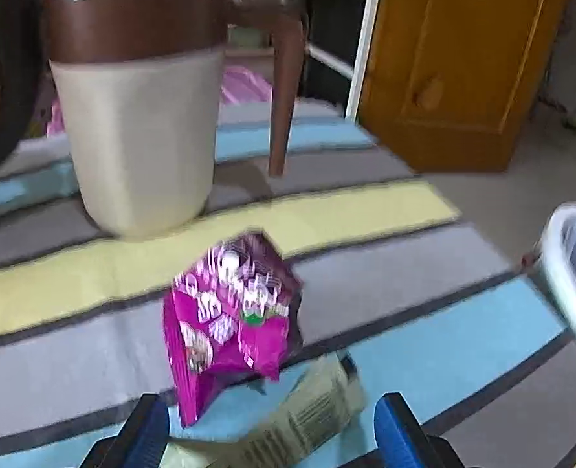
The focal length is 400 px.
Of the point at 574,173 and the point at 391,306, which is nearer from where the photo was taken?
the point at 391,306

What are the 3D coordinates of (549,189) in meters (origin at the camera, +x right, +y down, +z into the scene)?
(1.237, -0.256, 1.592)

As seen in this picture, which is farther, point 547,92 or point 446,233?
point 547,92

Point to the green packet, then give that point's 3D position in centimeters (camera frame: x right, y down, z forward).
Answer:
(266, 452), at (-0.6, 6.4, 10.4)

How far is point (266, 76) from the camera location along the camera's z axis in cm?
122.3

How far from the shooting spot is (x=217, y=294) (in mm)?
131

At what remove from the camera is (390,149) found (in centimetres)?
126.6

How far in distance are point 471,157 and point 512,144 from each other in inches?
9.94

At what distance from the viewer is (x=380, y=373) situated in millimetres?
153

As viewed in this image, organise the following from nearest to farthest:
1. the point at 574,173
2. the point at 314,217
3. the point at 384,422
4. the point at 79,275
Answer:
the point at 384,422 → the point at 79,275 → the point at 314,217 → the point at 574,173

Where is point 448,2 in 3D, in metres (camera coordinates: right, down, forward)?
(0.471, -0.708, 0.973)

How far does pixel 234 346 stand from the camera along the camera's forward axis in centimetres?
12.5

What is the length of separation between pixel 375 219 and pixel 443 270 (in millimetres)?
52

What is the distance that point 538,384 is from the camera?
6.10 inches

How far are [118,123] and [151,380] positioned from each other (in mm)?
107

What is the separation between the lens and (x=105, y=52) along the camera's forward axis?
0.13 meters

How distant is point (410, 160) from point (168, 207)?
4.098ft

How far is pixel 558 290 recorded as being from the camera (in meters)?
0.21
